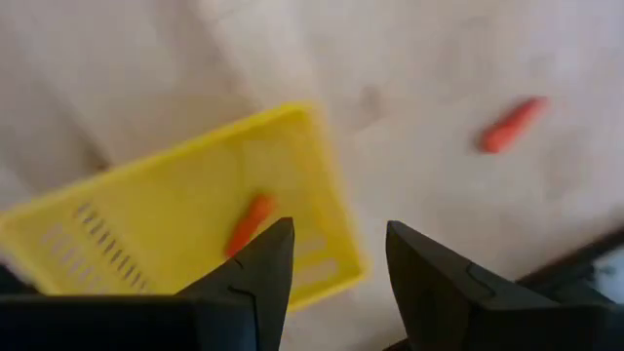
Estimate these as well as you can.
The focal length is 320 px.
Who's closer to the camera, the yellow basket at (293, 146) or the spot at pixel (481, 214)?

yellow basket at (293, 146)

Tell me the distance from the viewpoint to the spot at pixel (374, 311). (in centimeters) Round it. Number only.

27

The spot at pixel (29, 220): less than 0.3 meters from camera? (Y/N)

Y

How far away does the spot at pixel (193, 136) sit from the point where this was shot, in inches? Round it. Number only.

8

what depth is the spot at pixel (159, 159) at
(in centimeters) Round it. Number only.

14

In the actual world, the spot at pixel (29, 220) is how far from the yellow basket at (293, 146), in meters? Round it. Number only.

0.14

